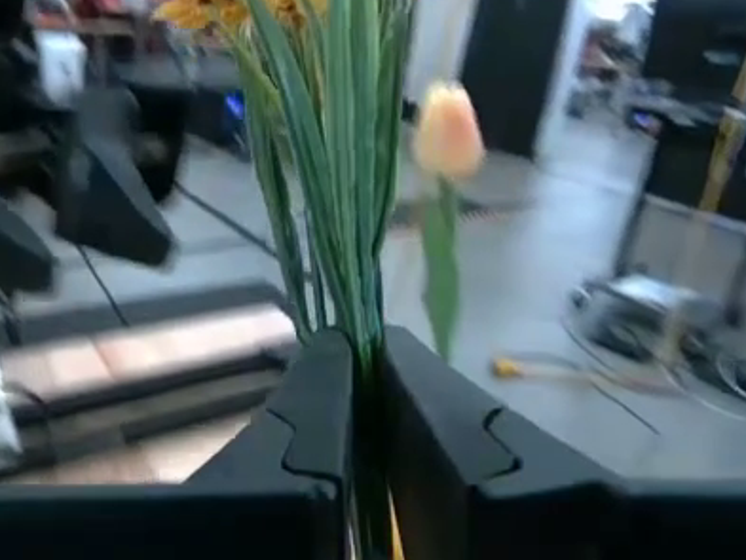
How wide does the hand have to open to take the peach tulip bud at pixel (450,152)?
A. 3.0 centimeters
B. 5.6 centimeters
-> A
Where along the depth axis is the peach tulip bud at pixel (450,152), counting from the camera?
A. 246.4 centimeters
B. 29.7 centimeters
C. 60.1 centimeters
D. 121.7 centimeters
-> B
